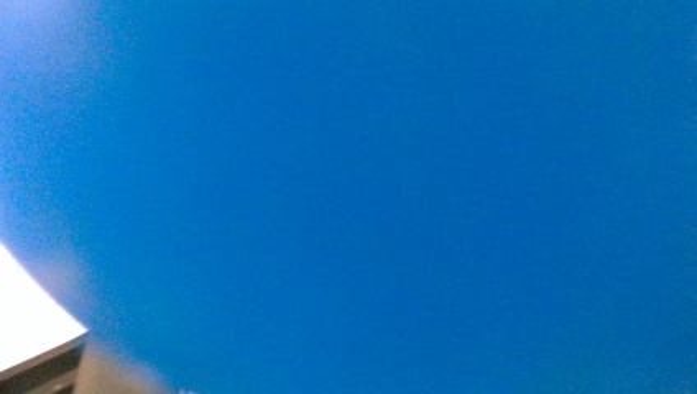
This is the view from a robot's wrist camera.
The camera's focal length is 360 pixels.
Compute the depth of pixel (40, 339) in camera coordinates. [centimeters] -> approximately 15.9 cm
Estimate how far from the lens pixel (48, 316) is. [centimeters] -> approximately 16.7 cm
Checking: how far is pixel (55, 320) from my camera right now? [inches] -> approximately 6.5 in
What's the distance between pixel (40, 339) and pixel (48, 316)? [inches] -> approximately 0.5 in
